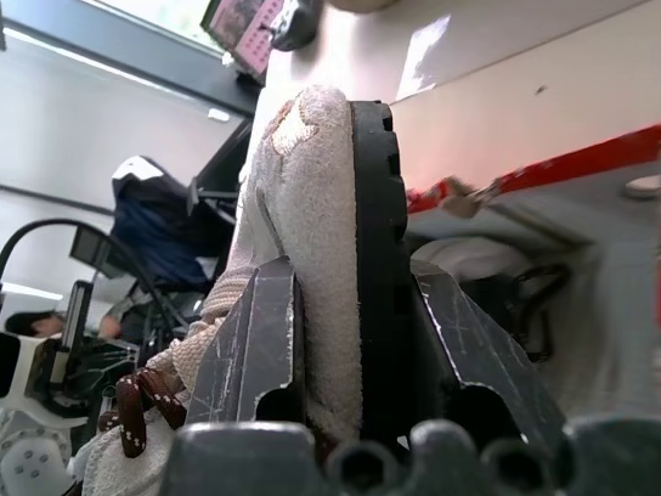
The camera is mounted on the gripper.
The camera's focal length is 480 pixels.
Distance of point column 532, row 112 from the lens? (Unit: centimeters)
approximately 23.9 cm
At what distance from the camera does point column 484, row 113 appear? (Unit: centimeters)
approximately 26.9 cm
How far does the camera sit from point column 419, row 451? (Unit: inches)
approximately 2.4 in
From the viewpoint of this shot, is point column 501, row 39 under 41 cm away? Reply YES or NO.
YES
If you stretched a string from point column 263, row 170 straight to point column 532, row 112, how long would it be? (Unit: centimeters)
approximately 19.1 cm
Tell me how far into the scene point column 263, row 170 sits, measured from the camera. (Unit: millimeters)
approximately 94 mm
